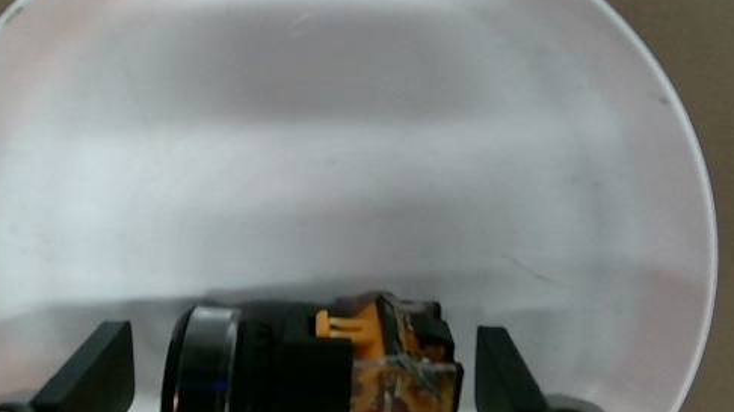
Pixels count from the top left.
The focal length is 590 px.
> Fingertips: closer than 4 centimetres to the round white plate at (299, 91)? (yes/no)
No.
